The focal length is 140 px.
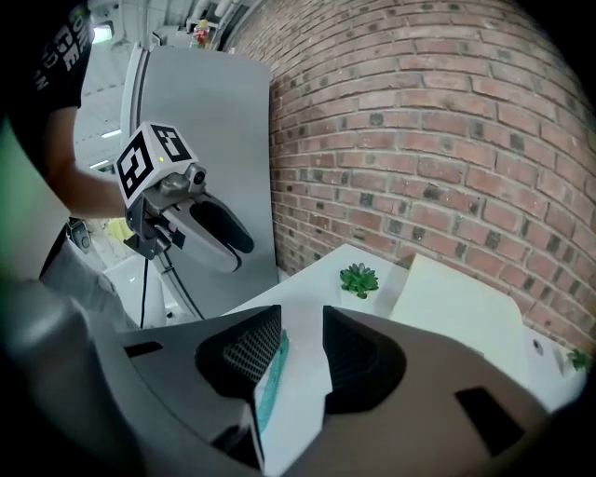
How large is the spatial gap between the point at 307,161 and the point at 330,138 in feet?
0.431

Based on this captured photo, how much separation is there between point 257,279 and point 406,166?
834 millimetres

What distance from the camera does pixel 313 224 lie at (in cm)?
60.6

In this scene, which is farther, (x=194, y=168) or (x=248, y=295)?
(x=248, y=295)

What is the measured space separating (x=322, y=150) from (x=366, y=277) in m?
0.447

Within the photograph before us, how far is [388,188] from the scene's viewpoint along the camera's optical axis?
342 mm

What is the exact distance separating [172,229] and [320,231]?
1.709 feet

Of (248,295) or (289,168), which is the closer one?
(289,168)

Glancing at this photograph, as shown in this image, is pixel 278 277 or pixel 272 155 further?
pixel 278 277

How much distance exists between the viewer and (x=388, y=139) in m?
0.294

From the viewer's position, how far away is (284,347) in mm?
183

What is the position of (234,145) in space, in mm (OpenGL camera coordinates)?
(-252, 355, -462)

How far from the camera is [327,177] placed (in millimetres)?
480

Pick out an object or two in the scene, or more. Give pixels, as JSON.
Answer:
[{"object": "teal zipper", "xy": [271, 383]}]

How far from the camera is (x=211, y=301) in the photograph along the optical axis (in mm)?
607

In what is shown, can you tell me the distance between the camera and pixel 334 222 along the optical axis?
20.41 inches

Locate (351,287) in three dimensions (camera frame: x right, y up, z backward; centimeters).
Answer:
(9.4, -9.1, -23.5)

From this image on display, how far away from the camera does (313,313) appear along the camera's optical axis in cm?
25.3
